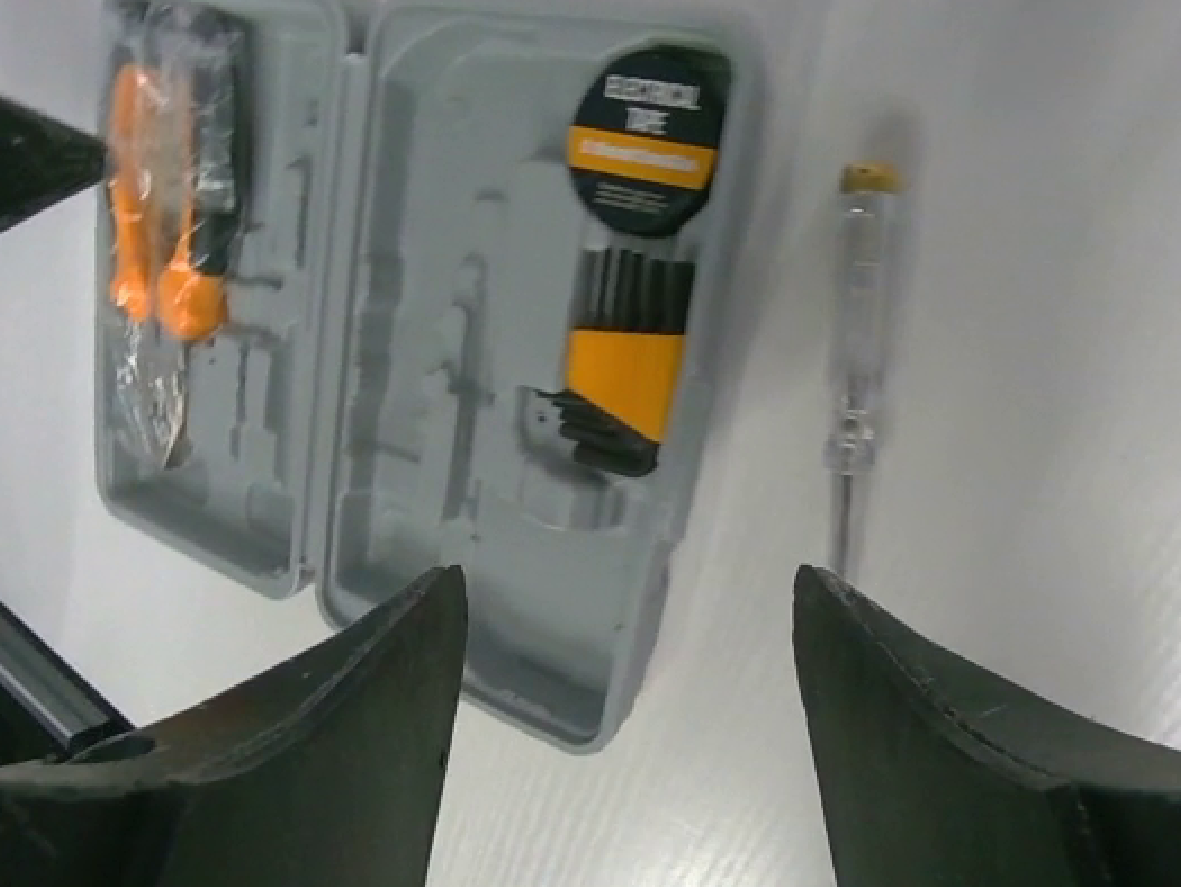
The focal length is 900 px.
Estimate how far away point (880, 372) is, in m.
0.230
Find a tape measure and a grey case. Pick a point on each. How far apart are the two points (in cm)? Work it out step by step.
Tape measure: pixel (646, 131), depth ≈ 22.2 cm
Grey case: pixel (370, 428), depth ≈ 29.7 cm
Offset across the image ≈ 11.5 cm
Depth offset = 29.7 - 22.2 = 7.5 cm
Total distance = √(offset across the image² + depth offset²) = √(11.5² + 7.5²) = 13.7 cm
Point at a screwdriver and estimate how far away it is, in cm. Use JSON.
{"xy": [871, 185], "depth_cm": 22.3}
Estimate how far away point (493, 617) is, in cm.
29.5
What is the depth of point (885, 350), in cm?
23.0
